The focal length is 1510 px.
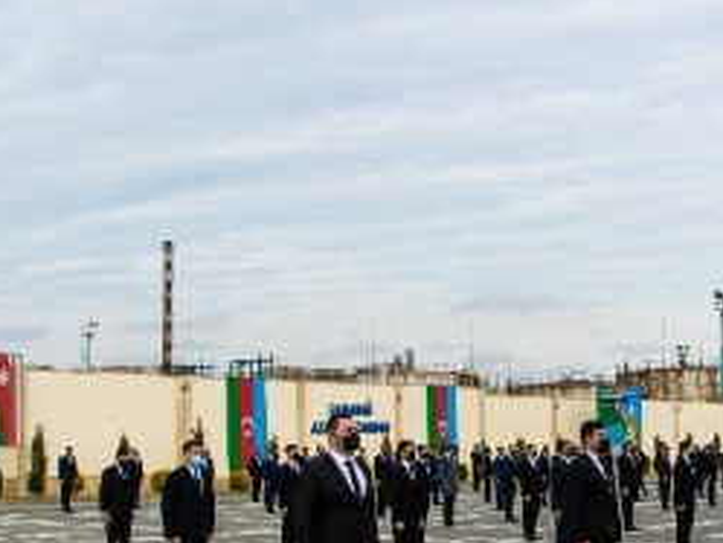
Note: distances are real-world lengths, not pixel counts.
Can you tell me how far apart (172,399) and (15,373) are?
25.9ft

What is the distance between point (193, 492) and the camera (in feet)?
50.8

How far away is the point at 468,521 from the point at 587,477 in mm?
24878

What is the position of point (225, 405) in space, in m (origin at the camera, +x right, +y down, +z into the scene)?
(-5.48, 5.45, 62.00)

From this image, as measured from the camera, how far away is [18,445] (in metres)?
54.2

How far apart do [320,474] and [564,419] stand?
69791 millimetres

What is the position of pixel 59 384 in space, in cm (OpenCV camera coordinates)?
(-1088, 417, 5623)

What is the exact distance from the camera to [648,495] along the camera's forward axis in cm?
5364

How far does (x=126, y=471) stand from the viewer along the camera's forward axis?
21842 mm

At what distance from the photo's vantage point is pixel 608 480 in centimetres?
1219

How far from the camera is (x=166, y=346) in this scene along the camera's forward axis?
75.5 m

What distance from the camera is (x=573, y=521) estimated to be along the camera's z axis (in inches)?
470

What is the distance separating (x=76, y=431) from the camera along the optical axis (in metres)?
56.7

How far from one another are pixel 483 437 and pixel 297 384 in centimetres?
1235

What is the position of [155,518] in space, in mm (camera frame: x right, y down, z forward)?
(-5359, 6485, 40034)

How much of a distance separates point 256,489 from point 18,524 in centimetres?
1209

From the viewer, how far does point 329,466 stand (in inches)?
379
